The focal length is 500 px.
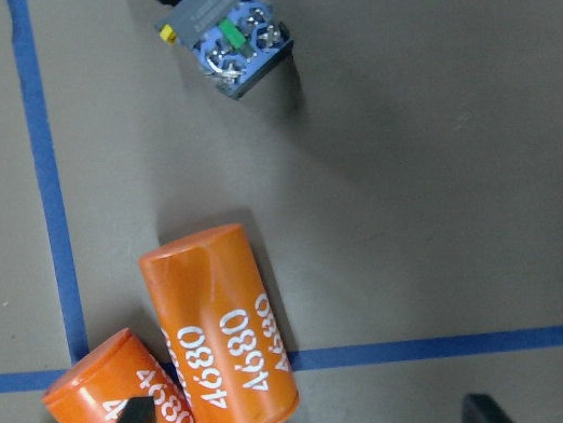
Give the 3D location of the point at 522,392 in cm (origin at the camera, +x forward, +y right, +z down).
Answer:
(23.5, 11.4, 8.5)

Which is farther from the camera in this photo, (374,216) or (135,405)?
(374,216)

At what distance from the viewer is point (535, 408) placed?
0.24m

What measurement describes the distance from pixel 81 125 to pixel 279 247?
106 millimetres

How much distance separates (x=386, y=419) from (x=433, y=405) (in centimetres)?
2.3

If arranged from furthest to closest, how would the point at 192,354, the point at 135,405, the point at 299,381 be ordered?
the point at 299,381 → the point at 192,354 → the point at 135,405

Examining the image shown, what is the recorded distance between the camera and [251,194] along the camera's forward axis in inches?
8.93

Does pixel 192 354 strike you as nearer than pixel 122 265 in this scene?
Yes

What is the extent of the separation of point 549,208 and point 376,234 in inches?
3.02

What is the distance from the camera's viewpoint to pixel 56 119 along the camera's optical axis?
22.5cm

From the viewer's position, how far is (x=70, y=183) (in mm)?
229

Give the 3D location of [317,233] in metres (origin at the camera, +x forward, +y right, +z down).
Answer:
(0.228, 0.016, 0.010)

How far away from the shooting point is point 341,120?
22.1 cm

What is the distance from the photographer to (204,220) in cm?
22.9

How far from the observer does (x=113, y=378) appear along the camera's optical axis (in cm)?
19.8

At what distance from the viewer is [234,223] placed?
22.9 cm

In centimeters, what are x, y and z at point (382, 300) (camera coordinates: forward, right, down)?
(23.1, 4.7, 4.1)

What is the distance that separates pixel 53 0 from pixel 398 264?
0.19 metres

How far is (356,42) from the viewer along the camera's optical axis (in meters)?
0.22

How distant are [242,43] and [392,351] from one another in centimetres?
15.2

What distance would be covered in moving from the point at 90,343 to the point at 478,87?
214 mm

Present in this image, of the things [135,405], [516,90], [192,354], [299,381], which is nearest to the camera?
[135,405]
